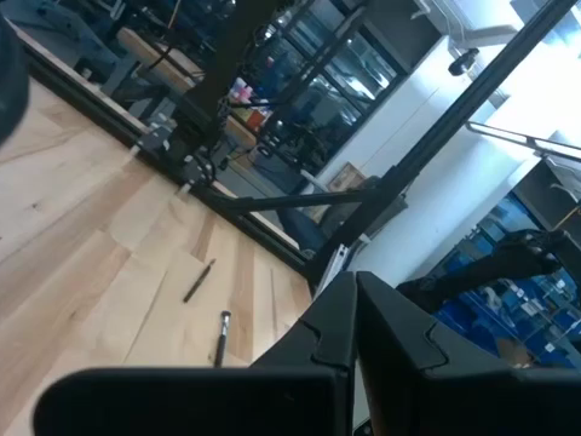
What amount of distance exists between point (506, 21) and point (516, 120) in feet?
3.298

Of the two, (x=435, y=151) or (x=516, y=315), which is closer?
(x=435, y=151)

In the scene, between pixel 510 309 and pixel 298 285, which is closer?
pixel 298 285

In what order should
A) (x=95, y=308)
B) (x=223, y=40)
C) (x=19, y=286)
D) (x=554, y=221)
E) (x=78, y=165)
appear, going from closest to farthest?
(x=19, y=286) → (x=95, y=308) → (x=78, y=165) → (x=223, y=40) → (x=554, y=221)

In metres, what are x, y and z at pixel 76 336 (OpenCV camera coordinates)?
(-0.169, 0.094, 0.324)

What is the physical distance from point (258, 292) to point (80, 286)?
289mm

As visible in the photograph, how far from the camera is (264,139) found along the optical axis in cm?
220.3

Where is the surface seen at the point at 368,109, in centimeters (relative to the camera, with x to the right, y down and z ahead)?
(95.9, -132.1, 473.2)

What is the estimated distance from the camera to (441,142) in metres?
0.751

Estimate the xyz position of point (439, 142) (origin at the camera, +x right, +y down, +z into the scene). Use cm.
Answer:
(29.5, -14.9, 75.1)

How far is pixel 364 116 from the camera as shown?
474.6 cm

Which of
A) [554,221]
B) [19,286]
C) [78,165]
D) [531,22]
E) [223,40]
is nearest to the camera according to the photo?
[19,286]

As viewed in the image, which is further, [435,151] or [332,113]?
[332,113]

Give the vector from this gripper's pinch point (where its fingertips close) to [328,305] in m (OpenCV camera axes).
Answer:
(-0.012, -0.002, -0.027)

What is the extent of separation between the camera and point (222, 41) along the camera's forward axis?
611mm

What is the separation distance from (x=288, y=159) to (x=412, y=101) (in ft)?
10.148

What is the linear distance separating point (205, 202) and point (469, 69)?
15.487 feet

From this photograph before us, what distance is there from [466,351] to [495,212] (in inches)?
202.34

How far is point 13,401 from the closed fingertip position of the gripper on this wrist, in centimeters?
25.7

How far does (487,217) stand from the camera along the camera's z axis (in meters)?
4.587

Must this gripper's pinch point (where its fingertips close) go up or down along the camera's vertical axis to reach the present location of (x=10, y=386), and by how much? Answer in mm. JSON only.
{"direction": "down", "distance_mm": 86}

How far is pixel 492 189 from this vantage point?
427.1cm

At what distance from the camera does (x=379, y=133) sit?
475.2 centimetres

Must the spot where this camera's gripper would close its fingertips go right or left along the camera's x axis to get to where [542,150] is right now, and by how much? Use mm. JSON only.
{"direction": "right", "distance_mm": 2325}

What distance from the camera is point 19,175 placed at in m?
0.442

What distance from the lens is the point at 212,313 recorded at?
48.4cm

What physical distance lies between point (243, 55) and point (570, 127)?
12.786 ft
